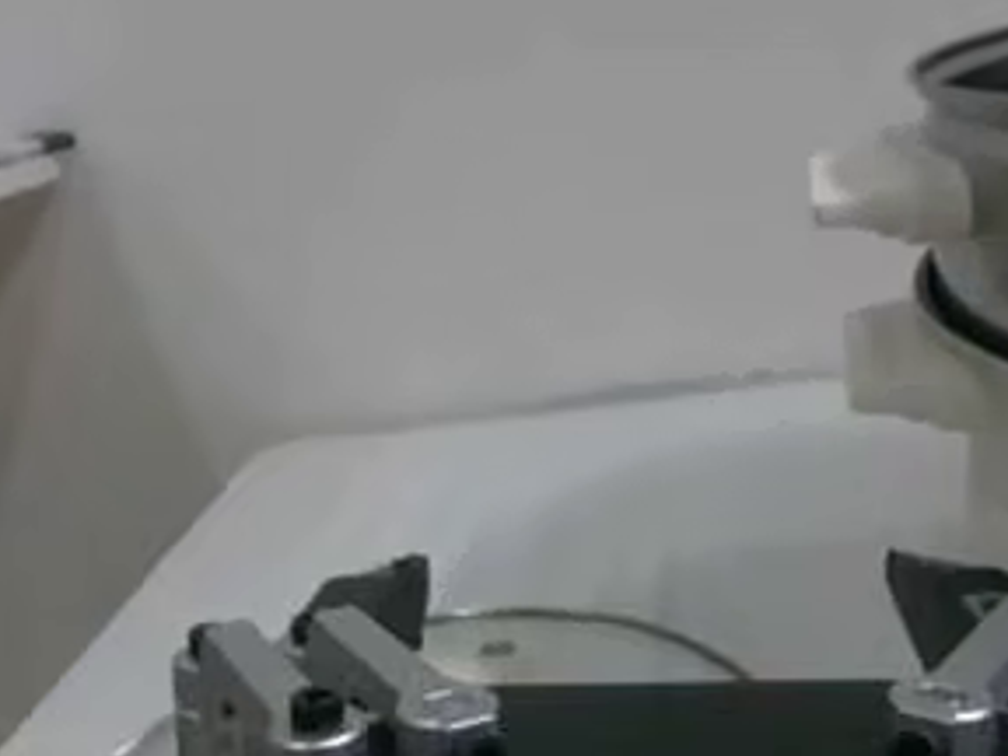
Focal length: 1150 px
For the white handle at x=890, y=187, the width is 2 inches.
